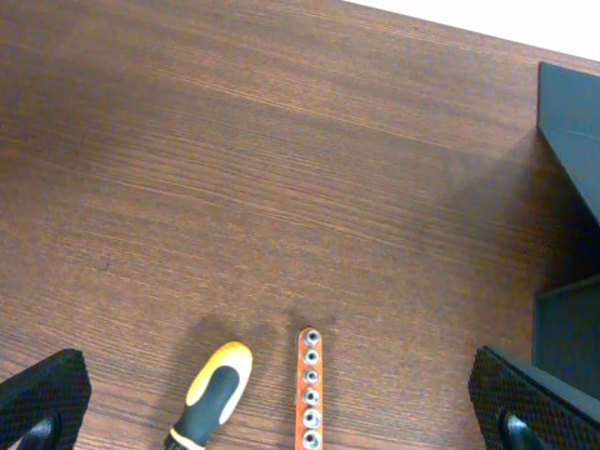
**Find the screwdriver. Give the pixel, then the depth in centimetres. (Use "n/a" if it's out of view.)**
(211,394), 24 cm

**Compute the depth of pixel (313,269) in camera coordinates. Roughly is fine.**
about 31 cm

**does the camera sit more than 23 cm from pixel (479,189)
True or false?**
true

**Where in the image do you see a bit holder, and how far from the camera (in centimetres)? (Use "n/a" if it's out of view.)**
(310,386), 26 cm

